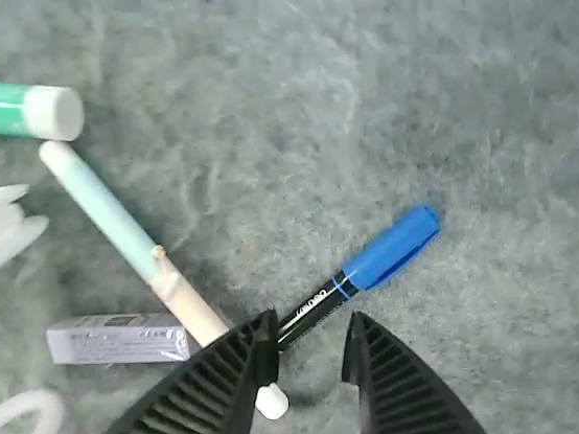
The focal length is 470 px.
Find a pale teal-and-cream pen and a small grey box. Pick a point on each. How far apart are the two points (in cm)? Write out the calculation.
Pale teal-and-cream pen: at (111, 209), depth ≈ 19.1 cm
Small grey box: at (115, 339), depth ≈ 19.2 cm
Difference in the image plane ≈ 5.2 cm
Depth difference = 19.2 − 19.1 = 0.1 cm
Total distance = √(difference in the image plane² + depth difference²) = √(5.2² + 0.1²) = 5.2 cm
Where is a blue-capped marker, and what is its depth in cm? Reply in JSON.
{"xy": [387, 252], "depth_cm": 18.0}
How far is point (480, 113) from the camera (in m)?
0.179
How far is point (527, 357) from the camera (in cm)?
19.0
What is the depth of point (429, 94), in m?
0.181
